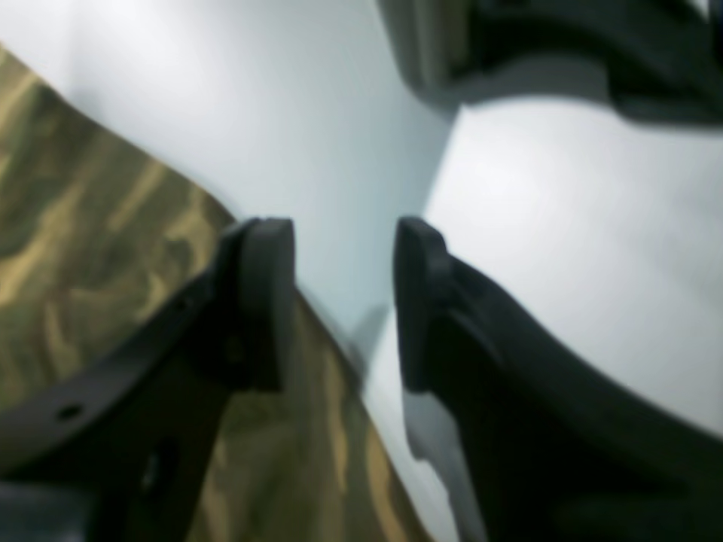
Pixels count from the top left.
Checking: how far is the point at x=293, y=41 from my camera right now?
=> Its depth is about 18.4 centimeters.
Checking: how far is the point at x=383, y=58 from my camera right now?
=> Its depth is about 17.0 centimeters.
Checking: how far is the point at x=105, y=378 from my camera right now?
=> Its depth is about 6.3 centimeters.
Checking: how far is the point at x=675, y=354 from my camera right now?
=> Its depth is about 12.6 centimeters.
Checking: how far is the point at x=249, y=204 from my camera right now?
=> Its depth is about 17.3 centimeters.
Checking: how far is the point at x=311, y=250 from my camera right now?
=> Its depth is about 16.1 centimeters.
